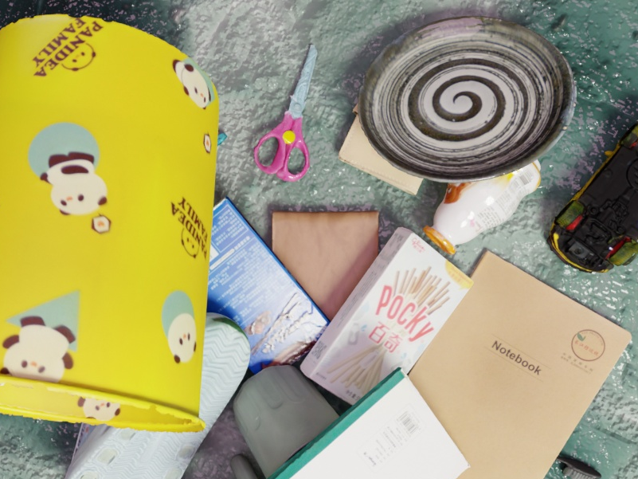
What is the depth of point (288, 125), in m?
0.689
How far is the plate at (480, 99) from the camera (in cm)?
63.3
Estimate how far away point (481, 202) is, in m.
0.617
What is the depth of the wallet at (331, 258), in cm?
68.9
